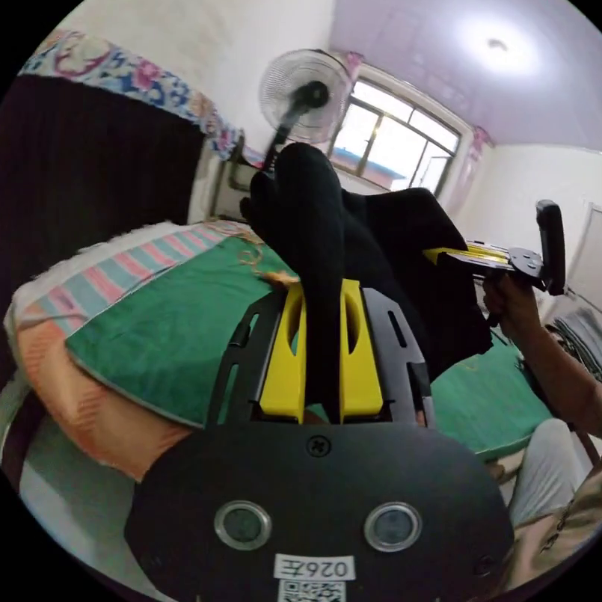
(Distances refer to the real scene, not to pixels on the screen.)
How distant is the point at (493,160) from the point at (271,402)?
Approximately 514.6 cm.
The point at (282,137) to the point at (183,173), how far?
It's about 56.7 cm.
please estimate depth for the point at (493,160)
236.2 cm, roughly.
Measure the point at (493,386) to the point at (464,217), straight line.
It's about 407.0 cm.
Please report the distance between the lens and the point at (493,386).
Close to 50.8 cm.
